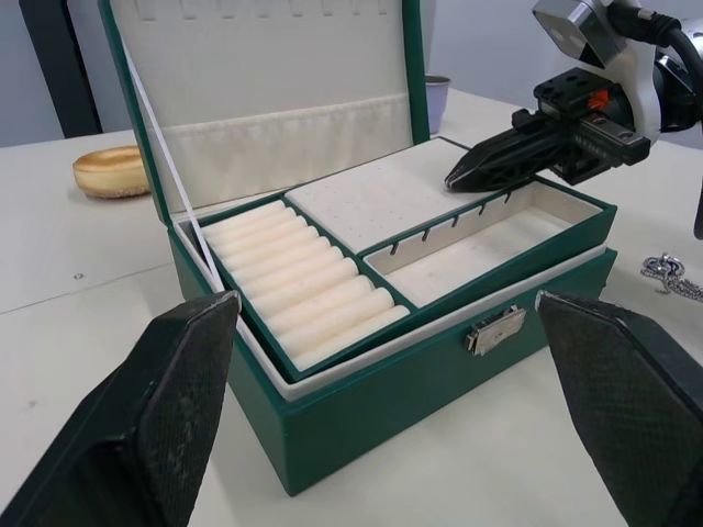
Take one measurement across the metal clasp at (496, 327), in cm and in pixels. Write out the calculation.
Physical size ≈ 3.4 cm
Opposite edges: (467, 348), (523, 310)
Apparent size = √((523 - 467)² + (348 - 310)²) = 68 px
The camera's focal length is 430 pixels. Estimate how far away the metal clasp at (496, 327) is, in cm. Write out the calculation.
Distance from the camera = focal length × physical size / apparent size = 430 × 3.4 / 68 = 21.5 cm
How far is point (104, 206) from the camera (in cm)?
43.7
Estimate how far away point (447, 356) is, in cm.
20.3
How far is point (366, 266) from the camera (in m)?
0.229
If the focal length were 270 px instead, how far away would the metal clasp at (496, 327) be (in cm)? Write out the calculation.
Distance from the camera = focal length × physical size / apparent size = 270 × 3.4 / 68 = 13.5 cm
